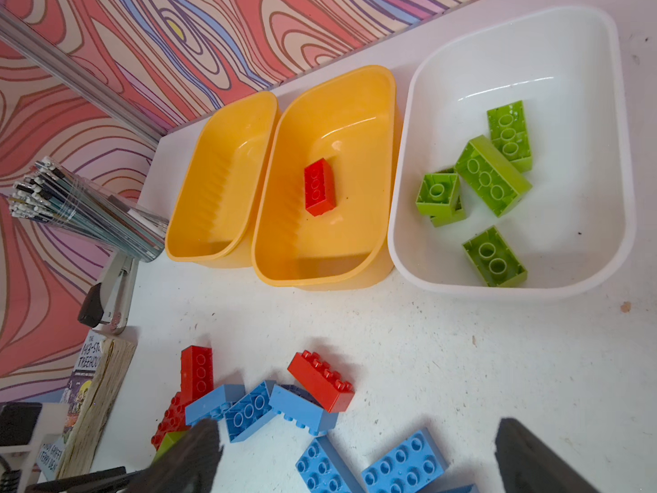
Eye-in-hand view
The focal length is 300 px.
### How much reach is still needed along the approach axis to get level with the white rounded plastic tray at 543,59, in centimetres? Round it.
28 centimetres

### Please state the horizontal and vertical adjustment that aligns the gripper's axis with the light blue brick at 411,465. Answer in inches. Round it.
2 inches to the right / 6 inches down

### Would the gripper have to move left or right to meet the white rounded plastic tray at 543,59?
Right

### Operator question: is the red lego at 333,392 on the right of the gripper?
No

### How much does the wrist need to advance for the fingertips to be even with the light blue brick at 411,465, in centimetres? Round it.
8 centimetres

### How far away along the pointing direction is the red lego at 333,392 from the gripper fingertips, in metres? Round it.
0.14 metres

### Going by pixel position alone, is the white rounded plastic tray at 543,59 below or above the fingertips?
Above

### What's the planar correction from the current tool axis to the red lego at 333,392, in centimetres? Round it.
2 centimetres to the left / 14 centimetres down

